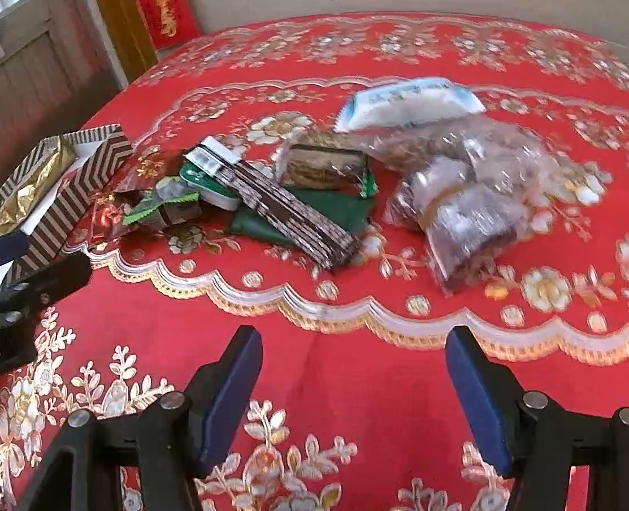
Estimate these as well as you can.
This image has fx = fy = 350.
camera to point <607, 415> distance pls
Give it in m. 0.109 metres
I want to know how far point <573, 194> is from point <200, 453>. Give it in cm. 25.5 centimetres
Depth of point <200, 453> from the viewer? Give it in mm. 66 millimetres
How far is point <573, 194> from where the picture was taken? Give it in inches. 7.5 inches
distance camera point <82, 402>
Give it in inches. 6.8 inches
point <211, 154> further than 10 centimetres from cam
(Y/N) Y
